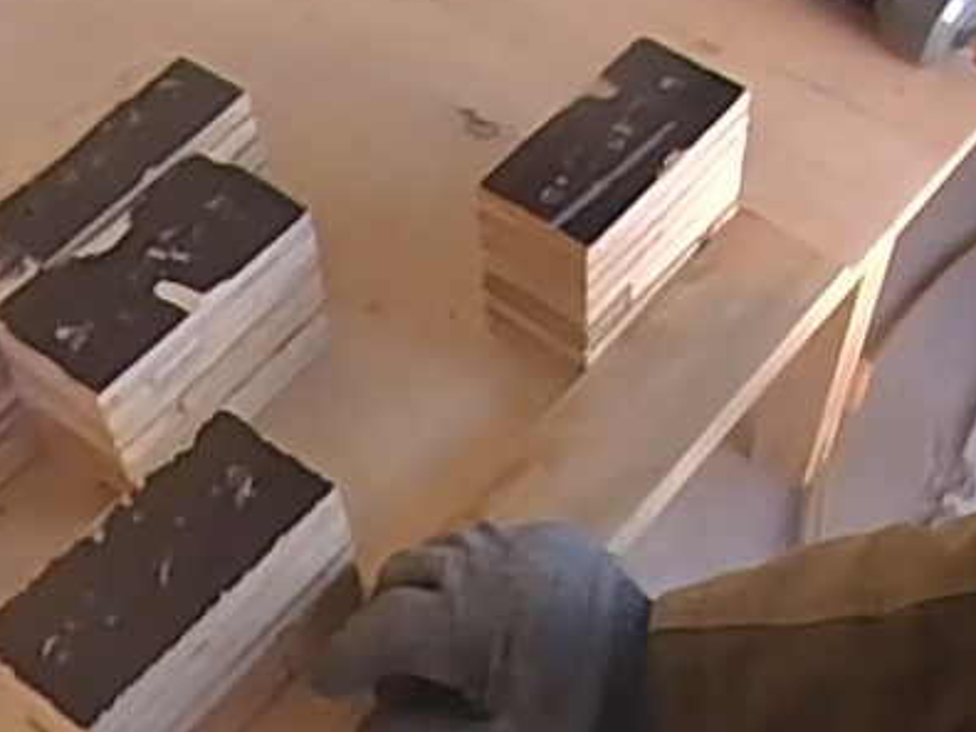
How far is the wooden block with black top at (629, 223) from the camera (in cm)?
67.4
